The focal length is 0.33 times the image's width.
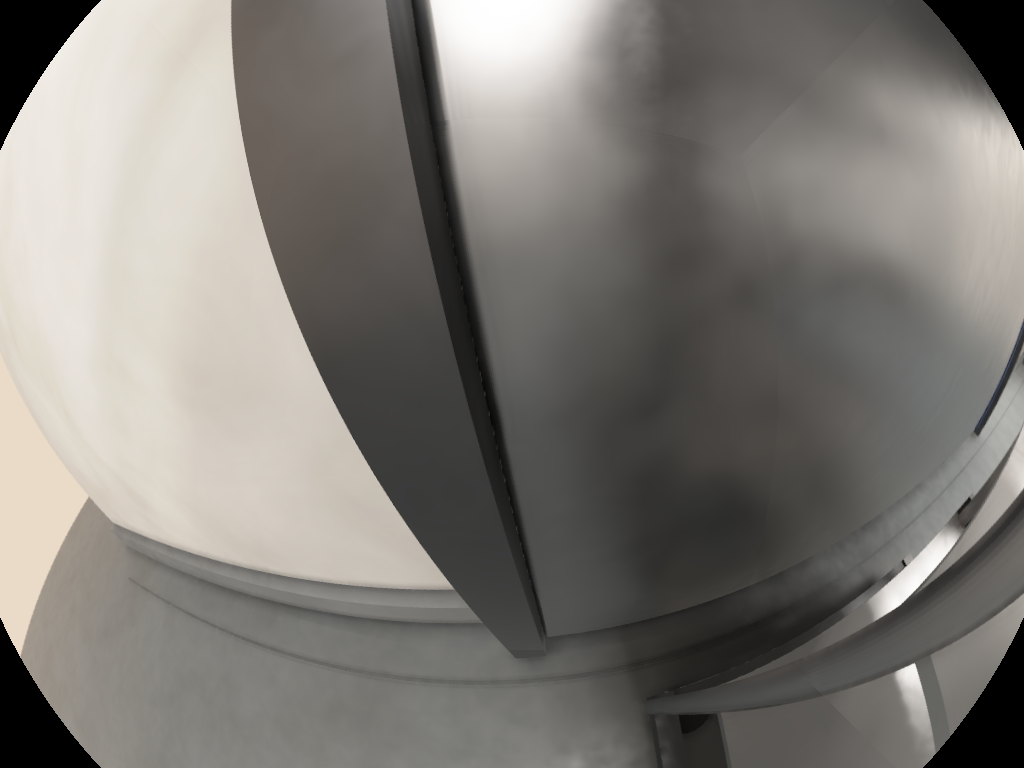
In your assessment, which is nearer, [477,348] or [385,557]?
[477,348]

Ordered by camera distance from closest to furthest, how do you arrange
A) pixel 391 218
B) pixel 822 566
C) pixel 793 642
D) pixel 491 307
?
pixel 391 218 < pixel 491 307 < pixel 793 642 < pixel 822 566

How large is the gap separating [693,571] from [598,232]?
0.472 m

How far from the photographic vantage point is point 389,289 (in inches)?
4.31

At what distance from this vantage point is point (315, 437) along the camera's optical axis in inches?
12.74

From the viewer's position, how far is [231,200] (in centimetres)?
17.8

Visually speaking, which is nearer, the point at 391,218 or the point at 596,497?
the point at 391,218

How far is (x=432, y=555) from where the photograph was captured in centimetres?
21.9

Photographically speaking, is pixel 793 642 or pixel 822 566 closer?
pixel 793 642

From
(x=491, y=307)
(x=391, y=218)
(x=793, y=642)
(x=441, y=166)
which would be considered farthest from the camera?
(x=793, y=642)

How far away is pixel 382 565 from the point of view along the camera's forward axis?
505 mm

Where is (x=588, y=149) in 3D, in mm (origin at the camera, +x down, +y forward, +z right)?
(-98, 116, 32)

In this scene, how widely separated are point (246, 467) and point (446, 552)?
13.67 inches

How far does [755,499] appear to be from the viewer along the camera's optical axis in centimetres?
28.4

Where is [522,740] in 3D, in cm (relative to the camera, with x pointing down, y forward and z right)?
(66.0, 37.8, 1.9)

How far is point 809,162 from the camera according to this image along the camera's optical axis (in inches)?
4.17

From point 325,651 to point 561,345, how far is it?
2.856ft

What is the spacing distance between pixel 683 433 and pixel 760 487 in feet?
0.535

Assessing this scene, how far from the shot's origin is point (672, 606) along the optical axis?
495mm

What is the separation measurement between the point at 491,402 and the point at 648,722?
0.696 m

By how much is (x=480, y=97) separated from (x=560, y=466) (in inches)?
8.49

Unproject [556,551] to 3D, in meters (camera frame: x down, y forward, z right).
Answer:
(0.163, 0.300, 0.043)

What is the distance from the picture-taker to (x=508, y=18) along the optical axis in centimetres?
8.0
